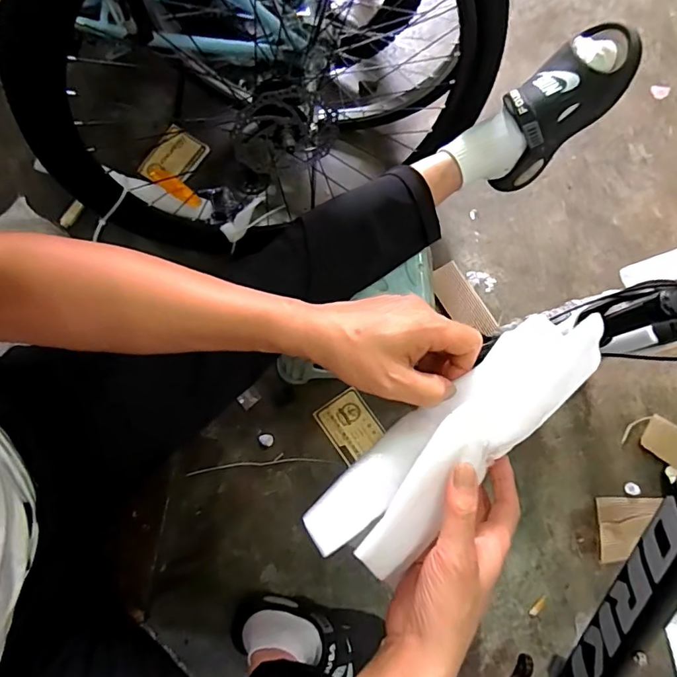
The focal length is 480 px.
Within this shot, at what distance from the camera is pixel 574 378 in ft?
1.237

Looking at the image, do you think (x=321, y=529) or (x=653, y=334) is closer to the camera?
(x=321, y=529)

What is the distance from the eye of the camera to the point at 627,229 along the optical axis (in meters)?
1.019

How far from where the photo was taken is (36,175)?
102.3 cm

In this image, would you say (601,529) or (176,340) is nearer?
(176,340)

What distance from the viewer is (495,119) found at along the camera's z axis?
2.282 feet

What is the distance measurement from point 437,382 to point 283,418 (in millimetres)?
582

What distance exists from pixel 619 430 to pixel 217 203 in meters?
0.894

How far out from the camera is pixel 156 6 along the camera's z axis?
0.789 m

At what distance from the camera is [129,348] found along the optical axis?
0.391m

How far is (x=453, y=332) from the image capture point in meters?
0.352

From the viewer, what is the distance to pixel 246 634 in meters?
0.732

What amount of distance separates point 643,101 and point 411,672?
4.284 ft

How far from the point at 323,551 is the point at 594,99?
677 mm

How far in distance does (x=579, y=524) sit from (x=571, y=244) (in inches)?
21.51

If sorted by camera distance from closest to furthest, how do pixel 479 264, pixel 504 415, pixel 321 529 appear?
pixel 321 529
pixel 504 415
pixel 479 264

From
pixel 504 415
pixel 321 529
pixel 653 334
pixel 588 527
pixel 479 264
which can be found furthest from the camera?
pixel 479 264

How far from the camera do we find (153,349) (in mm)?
391

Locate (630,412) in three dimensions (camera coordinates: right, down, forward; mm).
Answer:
(559, 143, 925)

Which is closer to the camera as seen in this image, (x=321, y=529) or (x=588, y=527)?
(x=321, y=529)

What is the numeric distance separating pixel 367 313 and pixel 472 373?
0.095 metres

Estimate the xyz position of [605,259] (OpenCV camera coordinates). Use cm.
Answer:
(55.5, -16.4, 100.1)

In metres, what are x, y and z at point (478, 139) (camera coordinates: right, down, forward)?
(0.204, -0.289, 0.703)
